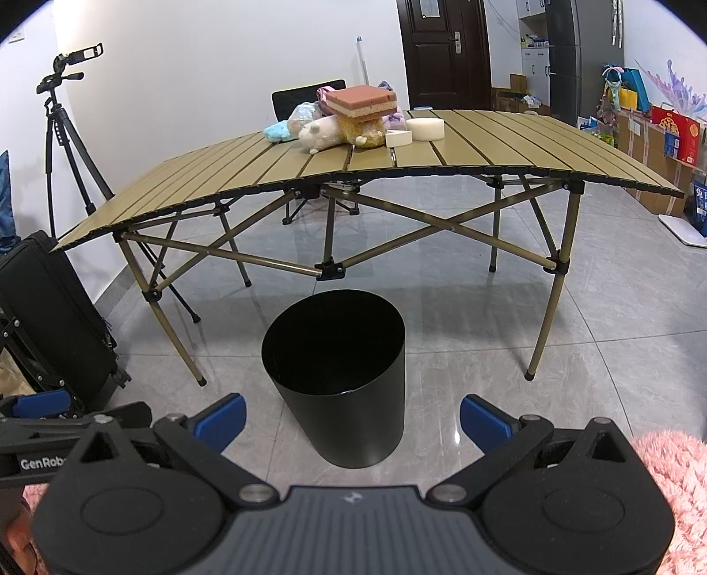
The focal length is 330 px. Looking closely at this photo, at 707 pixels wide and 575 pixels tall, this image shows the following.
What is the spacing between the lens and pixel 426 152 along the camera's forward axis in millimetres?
394

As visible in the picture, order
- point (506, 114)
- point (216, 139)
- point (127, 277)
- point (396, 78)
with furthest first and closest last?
point (216, 139), point (396, 78), point (127, 277), point (506, 114)

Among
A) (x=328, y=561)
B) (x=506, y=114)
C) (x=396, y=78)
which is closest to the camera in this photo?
(x=328, y=561)

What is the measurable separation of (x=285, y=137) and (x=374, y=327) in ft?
1.41

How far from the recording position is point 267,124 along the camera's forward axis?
5.861 feet

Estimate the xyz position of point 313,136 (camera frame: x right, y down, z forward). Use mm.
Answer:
(-63, -277, 439)

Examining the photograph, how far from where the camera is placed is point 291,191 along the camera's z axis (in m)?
0.45

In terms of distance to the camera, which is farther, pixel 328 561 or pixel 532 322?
pixel 532 322

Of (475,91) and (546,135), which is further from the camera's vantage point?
(475,91)

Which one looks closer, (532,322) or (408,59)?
(532,322)

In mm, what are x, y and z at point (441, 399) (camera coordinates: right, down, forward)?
(187, 174, 685)

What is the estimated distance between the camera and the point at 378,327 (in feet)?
1.88

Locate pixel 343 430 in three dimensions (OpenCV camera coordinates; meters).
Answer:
(-0.018, 0.166, 0.475)

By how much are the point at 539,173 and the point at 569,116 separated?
277.7 centimetres

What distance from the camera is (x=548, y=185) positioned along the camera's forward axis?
402mm

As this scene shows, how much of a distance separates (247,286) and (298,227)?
1.391ft

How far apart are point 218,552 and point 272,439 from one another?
0.69 meters

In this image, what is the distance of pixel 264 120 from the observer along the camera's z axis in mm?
1775

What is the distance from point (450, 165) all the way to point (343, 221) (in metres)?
1.06

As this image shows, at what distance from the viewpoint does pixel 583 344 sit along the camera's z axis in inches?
28.27

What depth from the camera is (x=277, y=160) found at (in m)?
0.47

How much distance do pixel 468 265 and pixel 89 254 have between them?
59.30 inches

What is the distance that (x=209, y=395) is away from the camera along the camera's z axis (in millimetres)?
776
